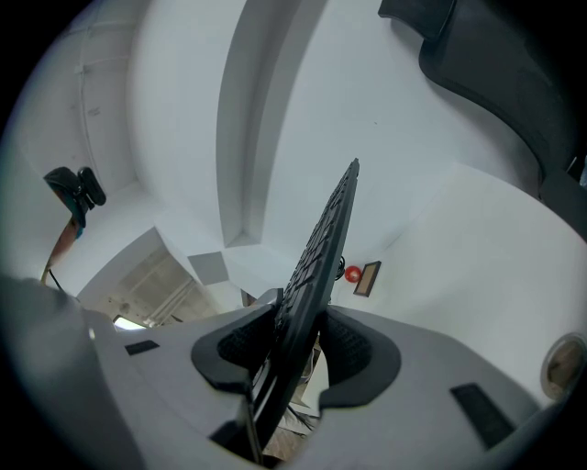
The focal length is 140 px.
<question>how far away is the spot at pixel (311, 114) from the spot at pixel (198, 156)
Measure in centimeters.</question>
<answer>49.1 centimeters</answer>
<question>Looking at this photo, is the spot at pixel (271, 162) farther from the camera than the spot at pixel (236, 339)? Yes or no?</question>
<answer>yes</answer>
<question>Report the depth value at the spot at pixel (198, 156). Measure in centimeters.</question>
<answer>48.6 centimeters</answer>
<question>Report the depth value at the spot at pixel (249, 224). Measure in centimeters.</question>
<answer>66.4 centimeters</answer>
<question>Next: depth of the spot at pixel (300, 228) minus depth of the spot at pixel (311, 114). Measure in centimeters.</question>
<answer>26.5 centimeters</answer>
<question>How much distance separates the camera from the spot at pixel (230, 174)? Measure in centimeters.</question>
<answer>52.3 centimeters</answer>
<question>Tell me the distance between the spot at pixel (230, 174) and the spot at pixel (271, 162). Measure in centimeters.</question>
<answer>19.6 centimeters</answer>
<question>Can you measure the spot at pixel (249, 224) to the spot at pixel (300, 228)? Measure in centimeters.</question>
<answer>25.4 centimeters</answer>
